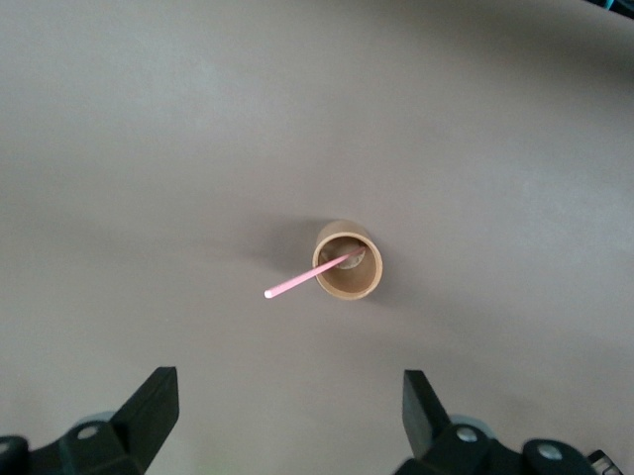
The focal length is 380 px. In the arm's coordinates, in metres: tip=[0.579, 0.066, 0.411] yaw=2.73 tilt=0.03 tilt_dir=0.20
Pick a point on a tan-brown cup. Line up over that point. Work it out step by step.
Tan-brown cup: pixel (353, 282)
Where the gripper would land: (314, 257)
Error right in the image ≈ 0.050 m
Error up in the image ≈ -0.044 m
Image right, in the arm's axes = (cos(yaw), sin(yaw)) = (cos(2.73), sin(2.73)) = (-0.916, 0.400)
Image up, in the arm's axes = (-sin(yaw), cos(yaw)) = (-0.400, -0.916)
Move = error right × image right + error up × image up = 0.050 × (-0.916, 0.400) + (-0.044) × (-0.400, -0.916) = (-0.028, 0.060) m
Target = tip + move = (0.579, 0.066) + (-0.028, 0.060) = (0.551, 0.126) m
Length of the move = √((-0.028)² + 0.060²) = 0.066 m
Lined up before moving (within 0.02 m)? 0.066 ≥ 0.02, so no
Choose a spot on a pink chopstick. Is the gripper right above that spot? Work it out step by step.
Pink chopstick: pixel (295, 281)
Where the gripper would land: (314, 257)
Error right in the image ≈ -0.019 m
Error up in the image ≈ -0.021 m
Image right, in the arm's axes = (cos(yaw), sin(yaw)) = (cos(2.73), sin(2.73)) = (-0.916, 0.400)
Image up, in the arm's axes = (-sin(yaw), cos(yaw)) = (-0.400, -0.916)
Move = error right × image right + error up × image up = -0.019 × (-0.916, 0.400) + (-0.021) × (-0.400, -0.916) = (0.026, 0.012) m
Target = tip + move = (0.579, 0.066) + (0.026, 0.012) = (0.605, 0.078) m
Length of the move = √(0.026² + 0.012²) = 0.029 m
Lined up (within 0.02 m)? 0.029 ≥ 0.02, so no
